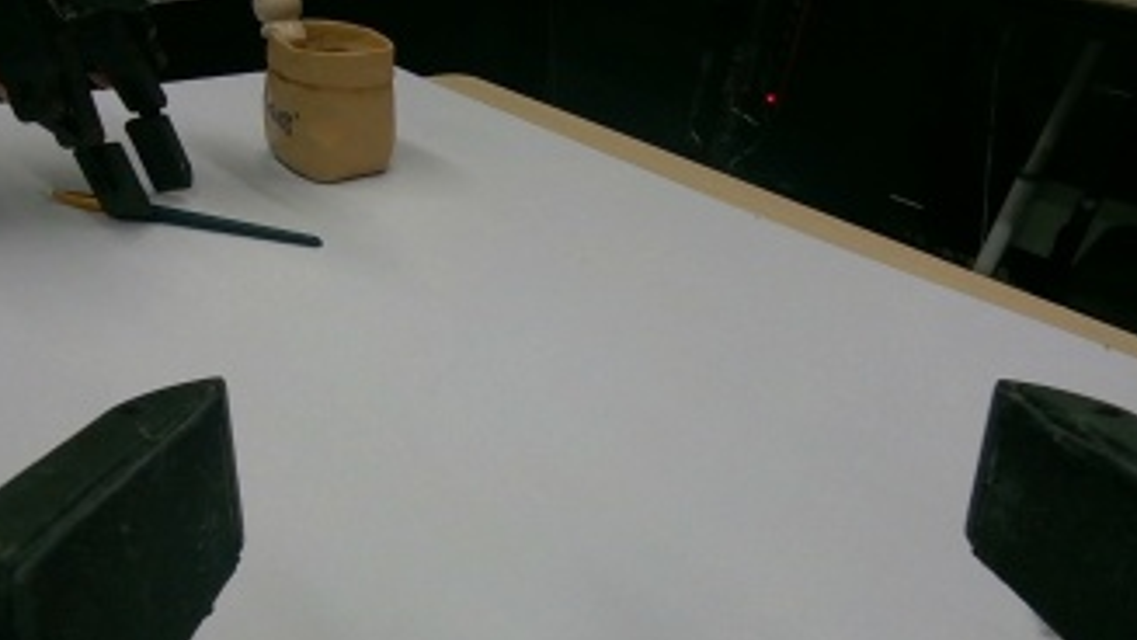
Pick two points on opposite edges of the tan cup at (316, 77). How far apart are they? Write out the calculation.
Actual span ≈ 7.4 cm
Edges: (264, 82), (392, 71)
Apparent span = √((392 - 264)² + (82 - 71)²) = 128 px
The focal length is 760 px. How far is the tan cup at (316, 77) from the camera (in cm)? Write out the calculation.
Distance from the camera = focal length · actual span / apparent span = 760 · 7.4 / 128 = 43.9 cm
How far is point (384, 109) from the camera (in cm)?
45.0
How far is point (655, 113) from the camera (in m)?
1.725
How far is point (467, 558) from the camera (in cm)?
23.1
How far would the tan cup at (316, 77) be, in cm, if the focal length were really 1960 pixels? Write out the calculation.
Distance from the camera = focal length · actual span / apparent span = 1960 · 7.4 / 128 = 113.3 cm
